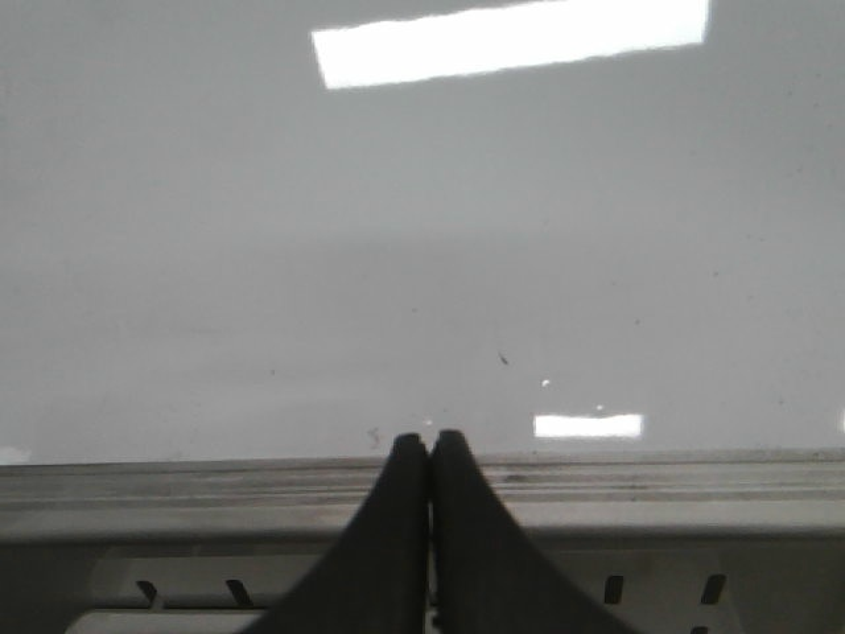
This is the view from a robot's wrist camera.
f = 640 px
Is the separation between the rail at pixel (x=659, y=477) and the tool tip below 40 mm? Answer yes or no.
no
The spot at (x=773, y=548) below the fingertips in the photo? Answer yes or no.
Yes.
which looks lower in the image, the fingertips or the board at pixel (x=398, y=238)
The fingertips are lower in the image.
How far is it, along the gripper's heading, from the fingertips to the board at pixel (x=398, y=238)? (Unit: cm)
About 8.3 cm, forward only.
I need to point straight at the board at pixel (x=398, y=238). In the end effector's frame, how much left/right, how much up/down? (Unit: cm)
The gripper should go 0.8 cm left and 2.3 cm up.
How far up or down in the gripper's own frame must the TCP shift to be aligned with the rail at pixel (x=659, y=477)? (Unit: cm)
The up/down move of the end effector in its own frame that lines it up with the rail at pixel (x=659, y=477) is 3.0 cm down.
